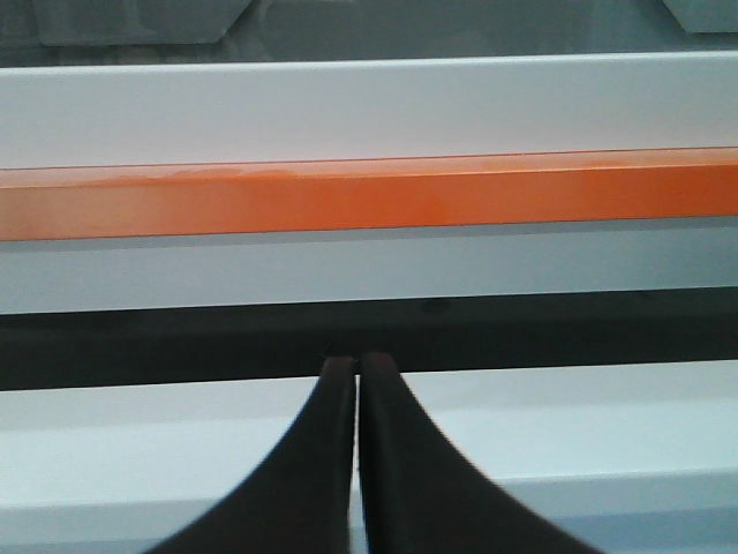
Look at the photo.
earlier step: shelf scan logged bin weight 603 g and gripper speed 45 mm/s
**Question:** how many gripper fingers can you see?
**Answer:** two

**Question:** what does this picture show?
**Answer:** it's a close-up of a pale surface with an orange bar and a black band running across it, with two dark gripper fingers at the bottom.

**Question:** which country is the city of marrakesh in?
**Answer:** marrakesh is in morocco.

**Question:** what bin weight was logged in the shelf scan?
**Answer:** the logged bin weight was 603 g.

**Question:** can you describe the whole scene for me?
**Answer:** pale white and light grey horizontal surfaces fill most of the view, with a glossy orange strip and a black band running from side to side. two dark gripper fingers come up from the bottom and nearly meet in the middle. along the top there's a darker grey area with parts of some angular grey shapes.

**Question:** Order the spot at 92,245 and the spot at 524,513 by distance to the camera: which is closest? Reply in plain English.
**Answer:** Measured from the camera, the closer of the spot at 92,245 and the spot at 524,513 is the spot at 524,513.

